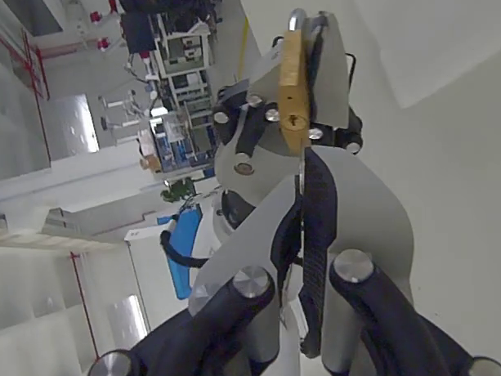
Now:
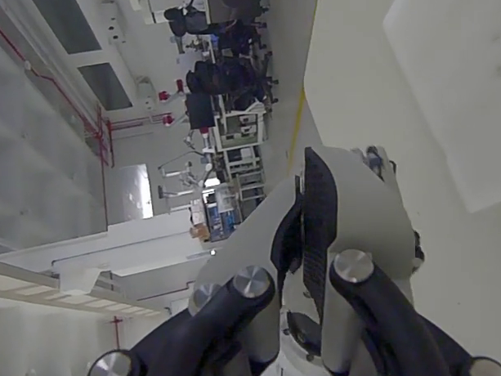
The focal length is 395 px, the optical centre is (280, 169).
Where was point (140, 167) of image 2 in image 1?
[80, 98]
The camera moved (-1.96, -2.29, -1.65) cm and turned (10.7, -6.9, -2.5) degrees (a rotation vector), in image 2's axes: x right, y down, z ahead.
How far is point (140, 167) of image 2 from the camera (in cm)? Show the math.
In image 1: (80, 98)
Lens distortion: small
Without the rotation = (80, 98) rotated by (-10.7, 6.9, 2.5) degrees = (141, 167)
Parallax in x = 141 - 140 = 1 px, too small to triangulate
Estimated depth ≈ 635.9 cm
